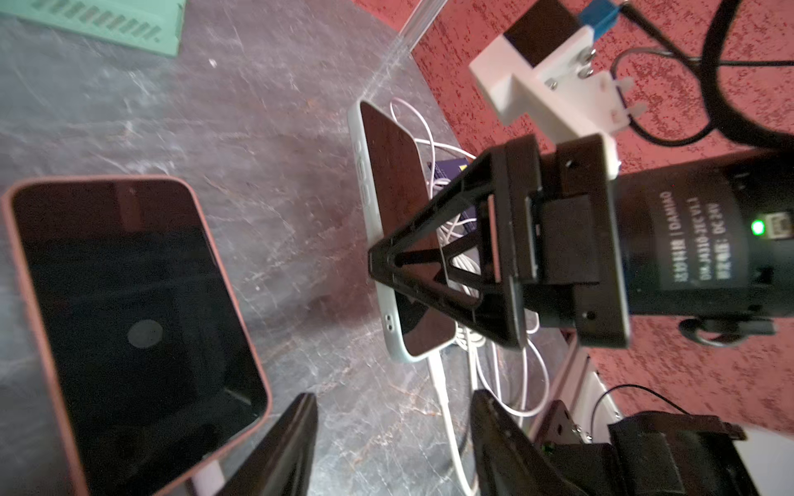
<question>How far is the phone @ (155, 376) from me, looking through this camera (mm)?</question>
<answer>133 millimetres</answer>
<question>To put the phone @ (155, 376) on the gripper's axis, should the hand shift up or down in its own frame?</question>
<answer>down</answer>
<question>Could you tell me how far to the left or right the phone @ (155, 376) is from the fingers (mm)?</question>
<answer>left 114 millimetres</answer>
